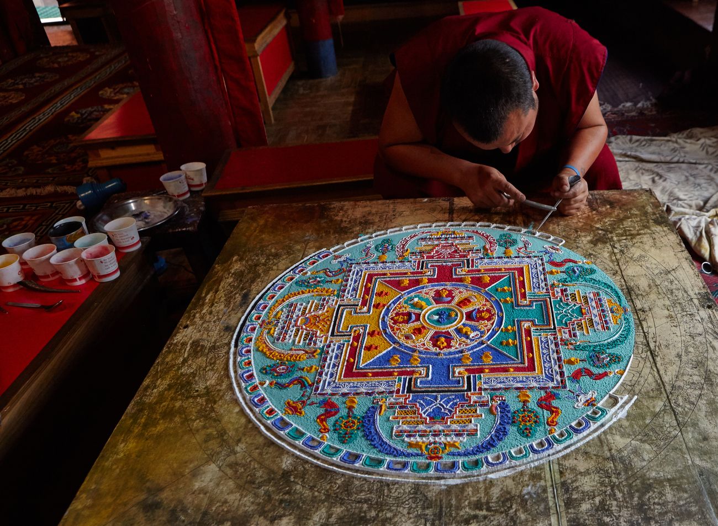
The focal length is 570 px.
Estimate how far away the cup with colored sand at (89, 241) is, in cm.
196.7
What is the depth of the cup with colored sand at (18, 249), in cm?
199.6
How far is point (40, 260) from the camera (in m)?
1.880
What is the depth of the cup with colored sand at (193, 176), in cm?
255.3
